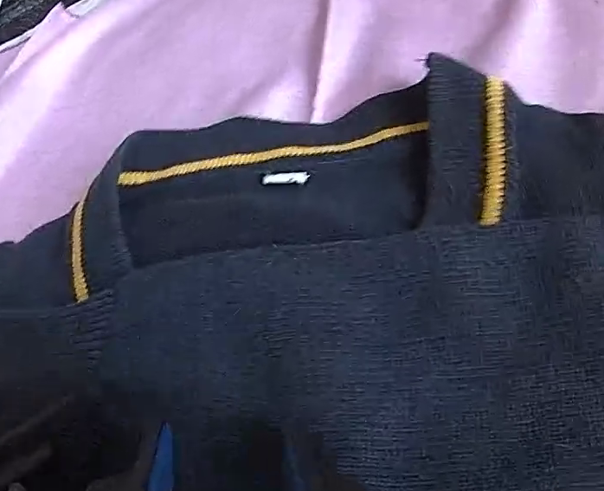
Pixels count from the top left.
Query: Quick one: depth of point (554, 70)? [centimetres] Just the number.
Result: 16.5
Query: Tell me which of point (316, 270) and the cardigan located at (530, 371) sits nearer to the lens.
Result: cardigan located at (530, 371)
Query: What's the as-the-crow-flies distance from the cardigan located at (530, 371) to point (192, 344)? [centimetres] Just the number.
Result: 8.8
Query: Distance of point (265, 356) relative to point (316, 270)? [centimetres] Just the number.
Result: 2.7
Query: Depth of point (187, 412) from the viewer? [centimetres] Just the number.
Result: 13.1
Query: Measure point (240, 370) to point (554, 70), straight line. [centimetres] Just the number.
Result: 14.4
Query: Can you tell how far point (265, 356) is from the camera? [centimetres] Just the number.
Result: 13.4
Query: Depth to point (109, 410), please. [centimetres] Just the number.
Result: 13.7
